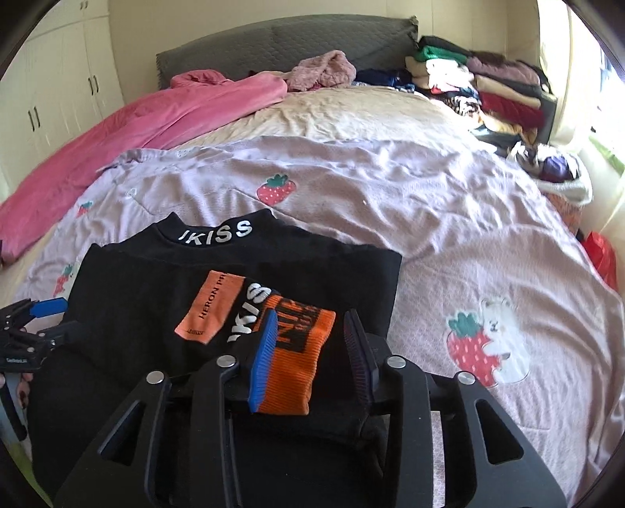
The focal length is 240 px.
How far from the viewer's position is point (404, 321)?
0.594ft

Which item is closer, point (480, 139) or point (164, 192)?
point (164, 192)

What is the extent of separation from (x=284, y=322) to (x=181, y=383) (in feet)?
0.337

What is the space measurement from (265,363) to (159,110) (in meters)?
0.945

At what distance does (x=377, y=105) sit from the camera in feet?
2.561

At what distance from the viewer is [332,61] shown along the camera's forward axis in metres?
1.122

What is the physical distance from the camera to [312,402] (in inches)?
5.30

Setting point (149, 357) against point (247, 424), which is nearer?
point (247, 424)

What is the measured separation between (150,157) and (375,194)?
68.7 cm

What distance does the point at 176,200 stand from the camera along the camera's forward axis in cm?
32.2

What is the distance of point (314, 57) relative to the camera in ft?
3.872

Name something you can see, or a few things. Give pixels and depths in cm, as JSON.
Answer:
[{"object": "orange cuff", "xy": [299, 364], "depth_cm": 14.4}, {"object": "purple sheet", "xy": [449, 219], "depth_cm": 24.4}]

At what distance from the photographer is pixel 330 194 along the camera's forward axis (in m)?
0.288

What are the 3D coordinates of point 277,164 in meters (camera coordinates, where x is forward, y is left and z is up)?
(0.355, 0.052, 0.144)

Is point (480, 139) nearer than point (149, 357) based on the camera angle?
No

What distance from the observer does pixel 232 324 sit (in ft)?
0.571

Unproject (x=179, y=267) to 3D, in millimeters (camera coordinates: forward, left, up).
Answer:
(223, 137, -11)

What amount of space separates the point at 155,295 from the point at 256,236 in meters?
0.123
